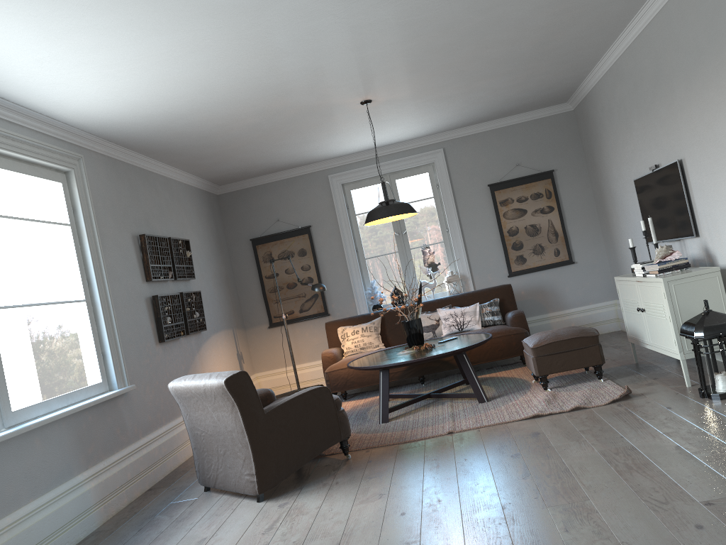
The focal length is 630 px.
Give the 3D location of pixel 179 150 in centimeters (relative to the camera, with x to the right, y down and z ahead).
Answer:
(-172, -110, 589)

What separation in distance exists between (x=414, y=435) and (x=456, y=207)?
3721mm

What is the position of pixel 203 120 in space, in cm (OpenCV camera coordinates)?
(-131, -121, 516)

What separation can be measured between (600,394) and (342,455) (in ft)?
6.25

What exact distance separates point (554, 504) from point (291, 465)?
1.71 metres

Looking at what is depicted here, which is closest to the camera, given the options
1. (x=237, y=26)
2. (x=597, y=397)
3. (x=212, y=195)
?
(x=237, y=26)

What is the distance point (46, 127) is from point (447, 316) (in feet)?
13.6

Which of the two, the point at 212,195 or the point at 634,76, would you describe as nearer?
the point at 634,76

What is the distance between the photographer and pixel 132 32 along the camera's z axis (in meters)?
3.40

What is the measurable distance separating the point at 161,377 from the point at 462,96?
151 inches

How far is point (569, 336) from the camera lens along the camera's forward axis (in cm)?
492

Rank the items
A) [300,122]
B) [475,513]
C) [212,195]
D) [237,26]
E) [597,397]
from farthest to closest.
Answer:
[212,195], [300,122], [597,397], [237,26], [475,513]

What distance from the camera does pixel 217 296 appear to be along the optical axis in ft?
23.4

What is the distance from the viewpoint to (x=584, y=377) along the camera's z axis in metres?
5.21

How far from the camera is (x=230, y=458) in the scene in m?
3.93

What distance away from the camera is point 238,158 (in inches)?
263

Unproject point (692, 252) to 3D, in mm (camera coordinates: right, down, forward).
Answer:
(2611, -122, 4985)

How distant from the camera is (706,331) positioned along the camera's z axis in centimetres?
381

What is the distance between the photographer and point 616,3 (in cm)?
452

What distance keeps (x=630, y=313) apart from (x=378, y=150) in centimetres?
367

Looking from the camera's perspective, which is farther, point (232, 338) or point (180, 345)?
point (232, 338)

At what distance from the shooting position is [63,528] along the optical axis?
3.65 metres

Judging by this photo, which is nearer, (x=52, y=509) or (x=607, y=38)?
(x=52, y=509)
